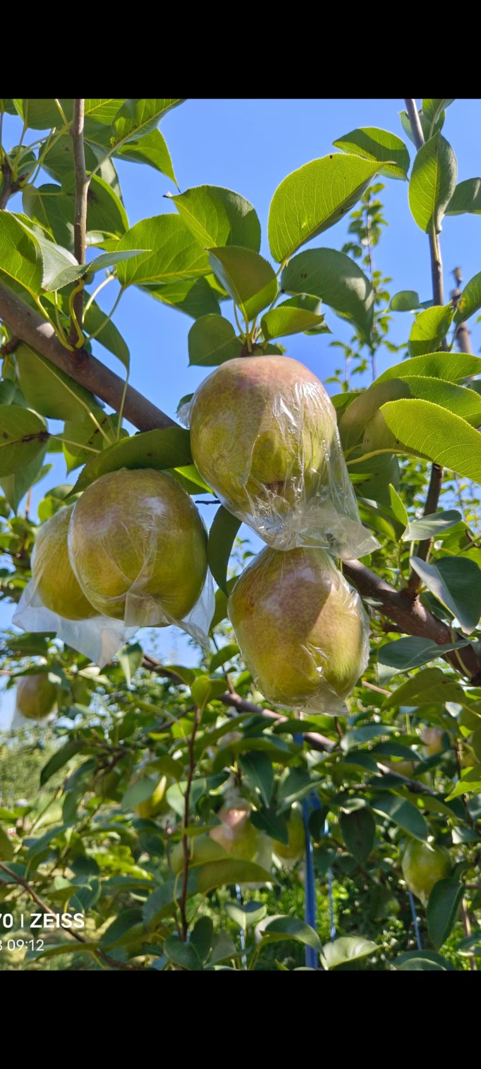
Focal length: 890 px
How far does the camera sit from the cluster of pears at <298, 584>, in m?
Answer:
about 0.508 meters
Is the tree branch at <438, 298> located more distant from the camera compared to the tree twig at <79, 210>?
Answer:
yes
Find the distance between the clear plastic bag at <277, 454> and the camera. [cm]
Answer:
about 46.8 centimeters
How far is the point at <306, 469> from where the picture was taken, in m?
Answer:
about 0.476 meters
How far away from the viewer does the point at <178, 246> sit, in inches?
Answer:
about 22.3 inches
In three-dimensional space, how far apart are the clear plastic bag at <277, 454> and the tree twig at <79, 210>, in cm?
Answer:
about 18.9 centimeters
